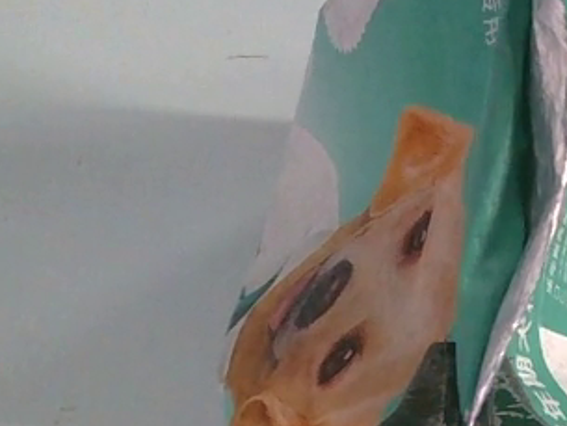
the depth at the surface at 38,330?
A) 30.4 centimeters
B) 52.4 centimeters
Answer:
B
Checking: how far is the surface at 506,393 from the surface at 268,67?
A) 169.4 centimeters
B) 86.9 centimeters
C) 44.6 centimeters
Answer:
C
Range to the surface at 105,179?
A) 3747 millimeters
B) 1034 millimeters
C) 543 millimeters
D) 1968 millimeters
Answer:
C
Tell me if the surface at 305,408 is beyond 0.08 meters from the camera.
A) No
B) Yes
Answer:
B
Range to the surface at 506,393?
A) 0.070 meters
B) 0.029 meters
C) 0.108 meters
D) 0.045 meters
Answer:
C
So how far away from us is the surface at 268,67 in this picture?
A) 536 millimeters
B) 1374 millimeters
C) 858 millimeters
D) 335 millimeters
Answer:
A
